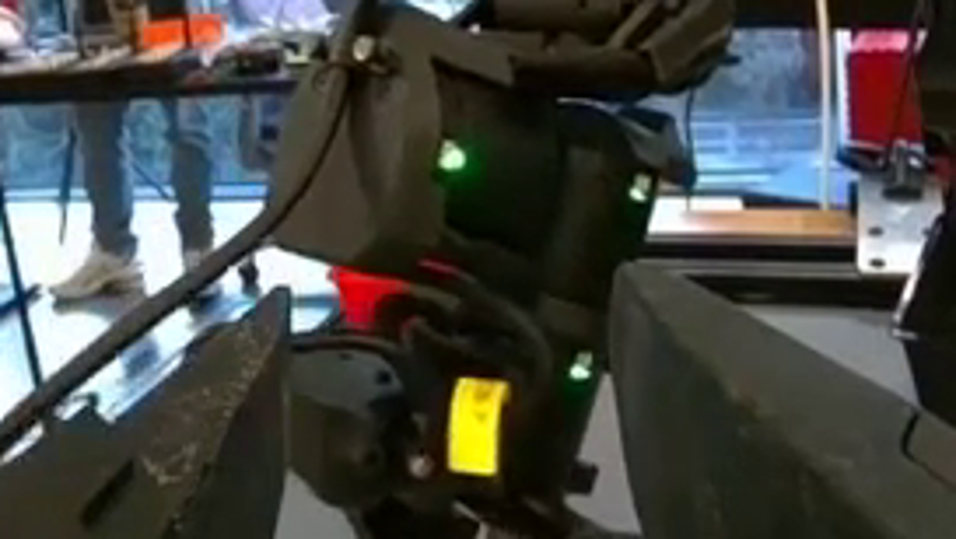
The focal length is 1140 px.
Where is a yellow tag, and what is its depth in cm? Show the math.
Pixel: (478, 393)
Endpoints: (471, 472), (480, 378)
Size in pixels = √((480 − 471)² + (472 − 378)²) = 94 px
Real size ≈ 2.6 cm
Depth = focal length × real size ÷ size in pixels = 1140 × 2.6 ÷ 94 = 31.5 cm
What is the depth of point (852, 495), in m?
0.062
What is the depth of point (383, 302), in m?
0.331
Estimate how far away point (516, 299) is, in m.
0.322
